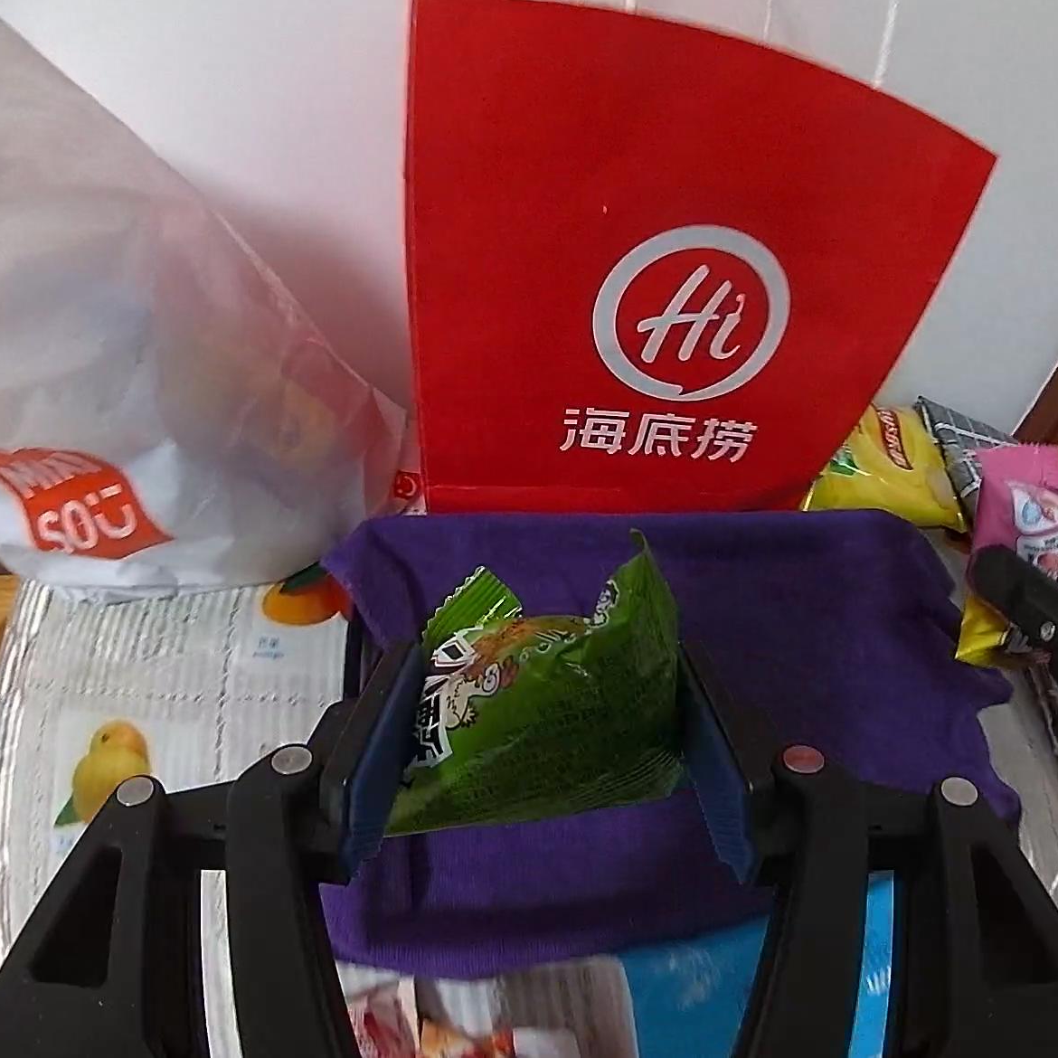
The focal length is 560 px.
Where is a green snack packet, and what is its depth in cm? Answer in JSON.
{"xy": [543, 717], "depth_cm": 9.1}
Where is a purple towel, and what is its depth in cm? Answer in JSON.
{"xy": [824, 623], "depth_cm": 29.8}
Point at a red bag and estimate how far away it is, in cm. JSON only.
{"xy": [678, 243], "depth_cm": 18.2}
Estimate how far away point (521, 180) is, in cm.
15.9
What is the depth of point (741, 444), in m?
0.264
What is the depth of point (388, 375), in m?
0.344
